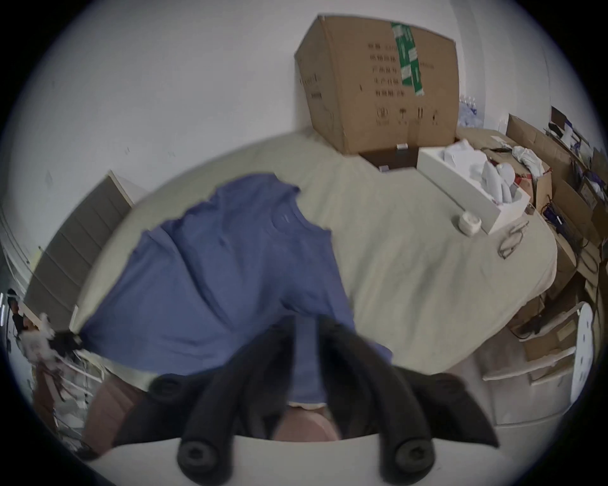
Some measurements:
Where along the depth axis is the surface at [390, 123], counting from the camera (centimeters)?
Roughly 47.0 cm
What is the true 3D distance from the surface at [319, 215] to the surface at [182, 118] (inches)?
Roughly 43.6 in
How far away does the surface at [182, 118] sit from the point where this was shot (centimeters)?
Roughly 74.9 cm
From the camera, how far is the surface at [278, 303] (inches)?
Roughly 9.3 in
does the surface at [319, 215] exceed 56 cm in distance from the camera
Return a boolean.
False
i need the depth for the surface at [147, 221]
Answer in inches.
Roughly 23.7 in
